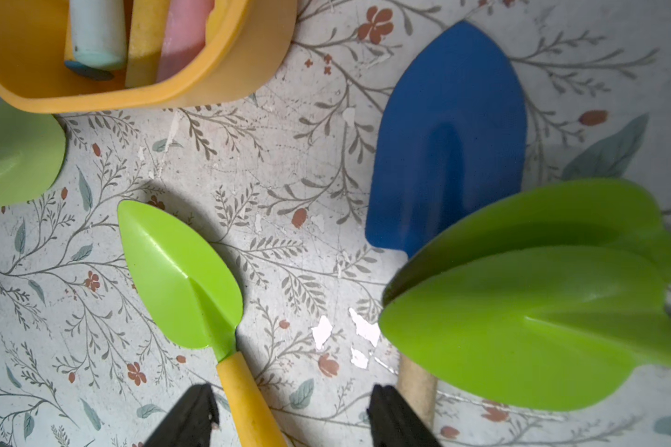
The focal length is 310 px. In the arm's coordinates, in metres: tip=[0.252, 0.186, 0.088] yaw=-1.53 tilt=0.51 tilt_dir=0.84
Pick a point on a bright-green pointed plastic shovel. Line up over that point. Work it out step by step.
Bright-green pointed plastic shovel: pixel (188, 289)
Spot straight below the gripper: (351, 305)
Gap right in the image ≈ -0.106 m
Gap up in the image ≈ -0.005 m, after correcting for the viewing angle (in raw pixels, the point is above the landing spot)
Image right, in the arm's axes = (cos(yaw), sin(yaw)) = (cos(-1.53), sin(-1.53)) = (0.041, -0.999)
Image up, in the arm's axes = (-sin(yaw), cos(yaw)) = (0.999, 0.041)
Move = gap right · image right + gap up · image up = -0.106 · (0.041, -0.999) + (-0.005) · (0.999, 0.041) = (-0.009, 0.106) m
New position = tip + move = (0.252, 0.186) + (-0.009, 0.106) = (0.243, 0.292) m
Length of the move = √((-0.009)² + 0.106²) = 0.106 m
Lined up already (within 0.02 m)? 0.106 ≥ 0.02, so no
